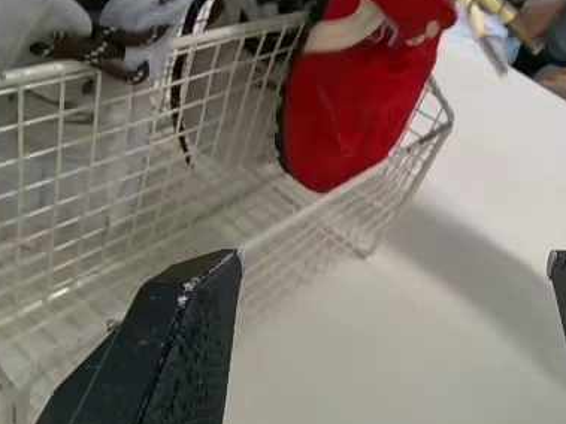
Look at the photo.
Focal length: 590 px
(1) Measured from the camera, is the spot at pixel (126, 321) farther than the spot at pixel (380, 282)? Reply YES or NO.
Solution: NO
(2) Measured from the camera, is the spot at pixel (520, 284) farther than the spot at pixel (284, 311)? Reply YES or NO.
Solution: YES
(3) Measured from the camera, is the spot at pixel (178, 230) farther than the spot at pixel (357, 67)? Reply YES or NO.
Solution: YES
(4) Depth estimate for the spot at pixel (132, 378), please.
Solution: It's roughly 2.6 inches from the lens.
